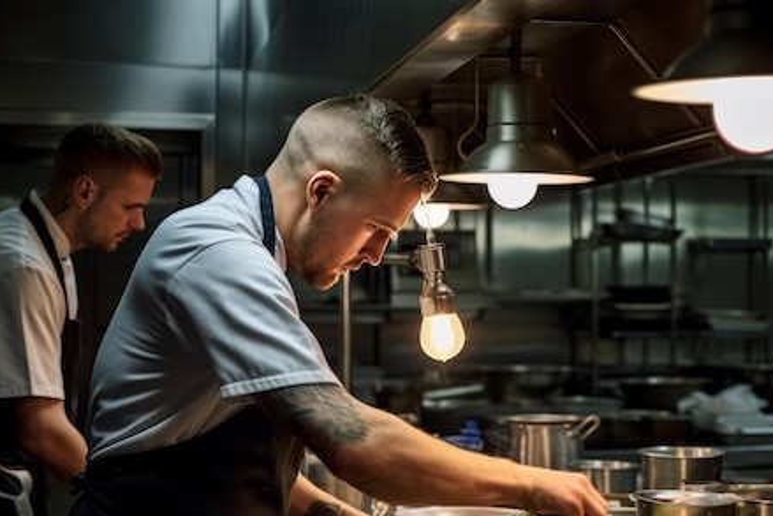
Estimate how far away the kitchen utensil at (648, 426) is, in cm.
565.2
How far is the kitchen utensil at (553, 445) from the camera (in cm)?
370.9
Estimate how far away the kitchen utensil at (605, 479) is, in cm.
360.4
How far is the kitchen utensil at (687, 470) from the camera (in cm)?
329.1
